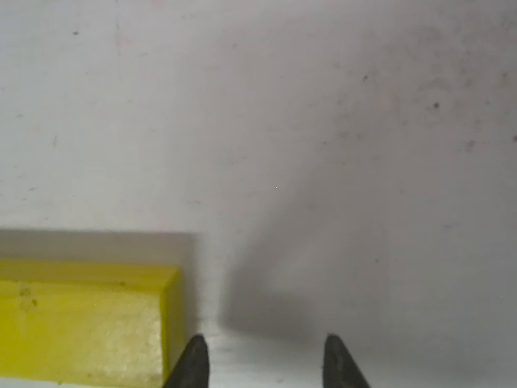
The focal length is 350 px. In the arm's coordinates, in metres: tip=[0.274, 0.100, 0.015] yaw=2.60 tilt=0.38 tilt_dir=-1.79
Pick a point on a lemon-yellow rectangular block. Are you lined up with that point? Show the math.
Lemon-yellow rectangular block: pixel (34, 319)
Where the gripper would land: (265, 330)
Error right in the image ~ -0.064 m
Error up in the image ~ 0.007 m
Image right, in the arm's axes = (cos(yaw), sin(yaw)) = (cos(2.60), sin(2.60)) = (-0.857, 0.516)
Image up, in the arm's axes = (-sin(yaw), cos(yaw)) = (-0.516, -0.857)
Move = error right * image right + error up * image up = -0.064 * (-0.857, 0.516) + 0.007 * (-0.516, -0.857) = (0.051, -0.039) m
Target = tip + move = (0.274, 0.100) + (0.051, -0.039) = (0.325, 0.061) m
Length of the move = sqrt(0.051**2 + (-0.039)**2) = 0.064 m
Lined up (within 0.02 m)? 0.064 >= 0.02, so no
